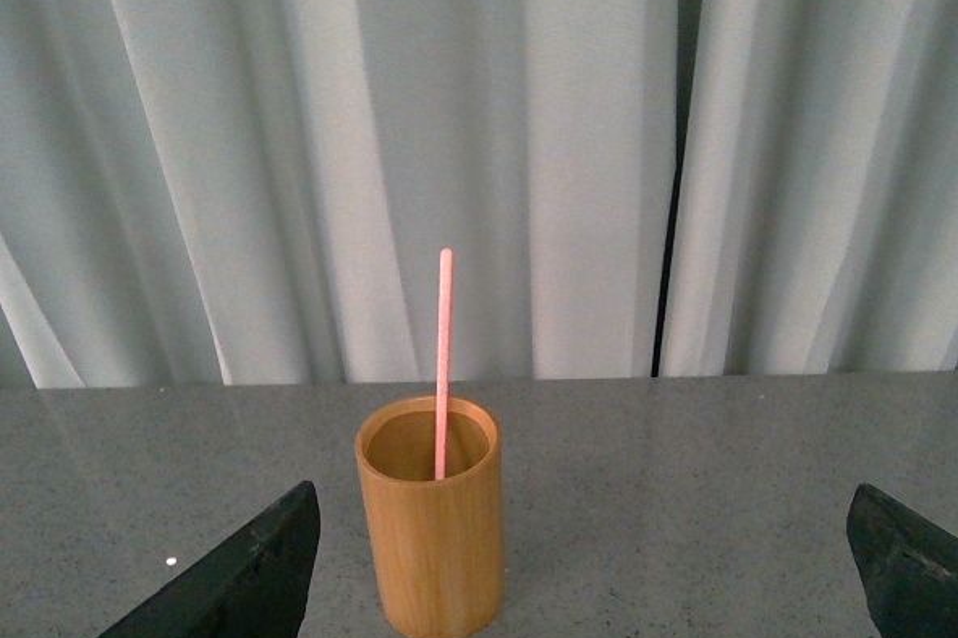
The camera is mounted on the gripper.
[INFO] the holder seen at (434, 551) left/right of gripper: Left
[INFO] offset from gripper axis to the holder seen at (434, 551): Left by 2.2 inches, down by 7.8 inches
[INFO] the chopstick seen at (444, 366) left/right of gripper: Left
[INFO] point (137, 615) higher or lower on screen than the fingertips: Lower
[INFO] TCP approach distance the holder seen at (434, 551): 6.9 inches
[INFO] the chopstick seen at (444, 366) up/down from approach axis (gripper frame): Down by 5.2 inches
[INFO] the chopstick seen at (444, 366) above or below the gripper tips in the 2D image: Above
